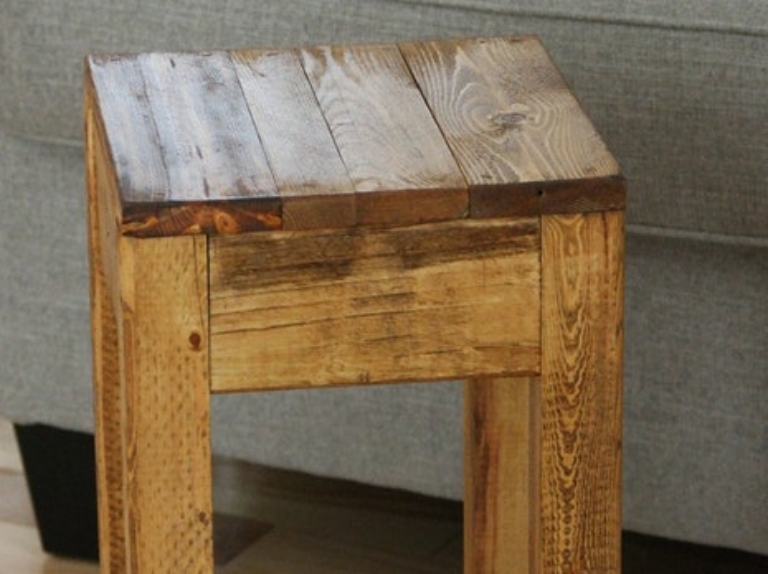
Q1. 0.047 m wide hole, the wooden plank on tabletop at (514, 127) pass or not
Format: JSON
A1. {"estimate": false}

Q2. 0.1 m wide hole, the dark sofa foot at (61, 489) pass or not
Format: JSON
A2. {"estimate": true}

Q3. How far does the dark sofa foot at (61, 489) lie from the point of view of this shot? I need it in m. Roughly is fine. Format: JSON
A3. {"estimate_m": 2.6}

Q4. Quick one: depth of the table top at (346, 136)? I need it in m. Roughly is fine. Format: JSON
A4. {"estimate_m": 1.8}

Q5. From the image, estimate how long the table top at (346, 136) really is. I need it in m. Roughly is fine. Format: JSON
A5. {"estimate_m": 0.3}

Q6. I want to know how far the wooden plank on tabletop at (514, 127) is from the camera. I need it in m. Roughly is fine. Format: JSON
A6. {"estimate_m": 1.9}

